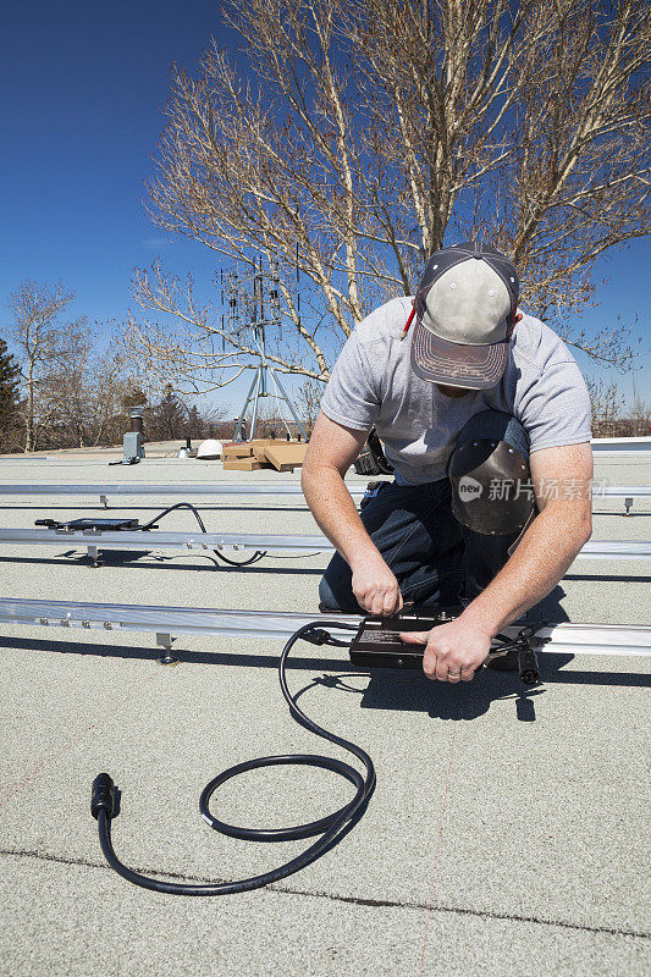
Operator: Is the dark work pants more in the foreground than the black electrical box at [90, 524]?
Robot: Yes.
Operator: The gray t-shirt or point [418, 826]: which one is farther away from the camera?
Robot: The gray t-shirt is the farther one.
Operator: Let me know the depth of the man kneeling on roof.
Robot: Around 1.44 m.
